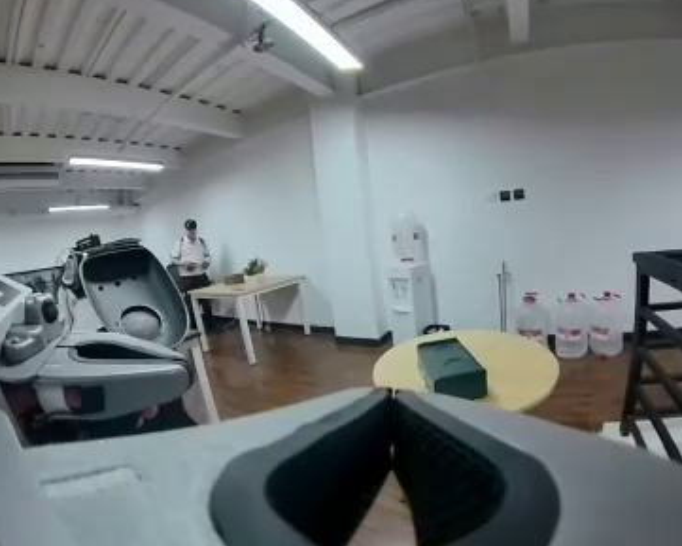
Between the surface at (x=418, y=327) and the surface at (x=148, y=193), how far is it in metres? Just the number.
5.9
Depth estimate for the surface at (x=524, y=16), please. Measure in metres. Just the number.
1.3
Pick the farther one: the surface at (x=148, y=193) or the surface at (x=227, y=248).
surface at (x=148, y=193)
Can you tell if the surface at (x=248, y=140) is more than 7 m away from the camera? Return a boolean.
False
